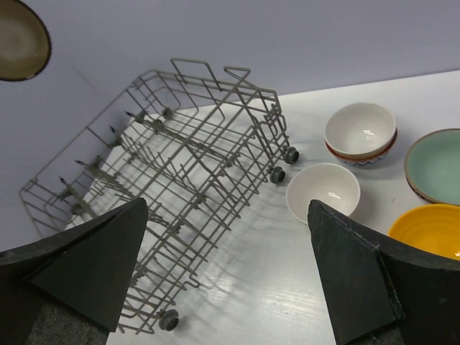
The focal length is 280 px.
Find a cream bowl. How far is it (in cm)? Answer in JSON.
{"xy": [360, 131], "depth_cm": 51.9}
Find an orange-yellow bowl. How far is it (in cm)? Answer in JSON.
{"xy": [428, 228], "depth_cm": 35.8}
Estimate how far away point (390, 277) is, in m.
0.07
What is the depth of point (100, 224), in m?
0.10
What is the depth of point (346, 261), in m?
0.10
